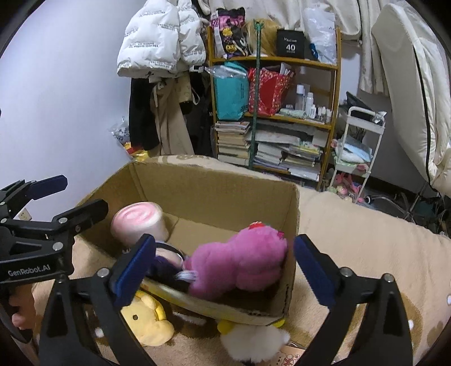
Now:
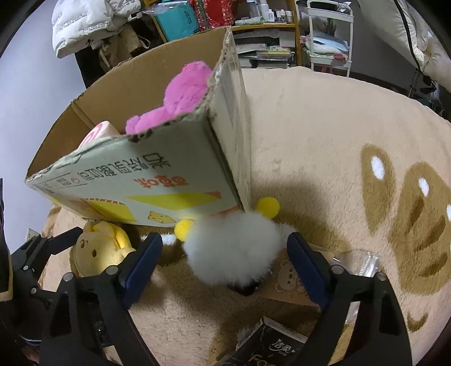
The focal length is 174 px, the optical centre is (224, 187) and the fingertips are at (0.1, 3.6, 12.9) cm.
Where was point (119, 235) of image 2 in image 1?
[158, 308]
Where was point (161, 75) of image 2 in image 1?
[226, 195]
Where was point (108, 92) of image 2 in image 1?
[172, 180]
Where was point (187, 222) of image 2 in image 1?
[226, 323]
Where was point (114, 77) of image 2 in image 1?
[183, 171]
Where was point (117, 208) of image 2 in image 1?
[170, 296]
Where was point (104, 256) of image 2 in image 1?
[147, 323]
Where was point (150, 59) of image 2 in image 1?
[223, 178]
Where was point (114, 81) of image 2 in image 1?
[182, 175]
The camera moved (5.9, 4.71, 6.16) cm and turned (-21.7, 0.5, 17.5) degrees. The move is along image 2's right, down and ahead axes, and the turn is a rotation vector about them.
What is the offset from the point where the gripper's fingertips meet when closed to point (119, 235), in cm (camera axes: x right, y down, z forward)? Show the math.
Match in image 1: (158, 308)
Lens distortion: too large to triangulate
Depth ≈ 13.7 cm
Right of the camera ≈ -9.9 cm
Down from the camera ≈ 4.5 cm
Offset = (right, down, depth) − fingertips = (-9.9, 4.5, 13.7) − (0.1, 3.6, 12.9) = (-10.0, 0.9, 0.8) cm
Between the fingers? no
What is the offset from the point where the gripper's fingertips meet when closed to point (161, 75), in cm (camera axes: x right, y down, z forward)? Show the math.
Match in image 1: (226, 195)
Lens distortion: too large to triangulate
Depth ≈ 15.0 cm
Right of the camera ≈ -6.8 cm
Down from the camera ≈ -12.1 cm
Offset = (right, down, depth) − fingertips = (-6.8, -12.1, 15.0) − (0.1, 3.6, 12.9) = (-6.9, -15.7, 2.1) cm
Between the fingers? no
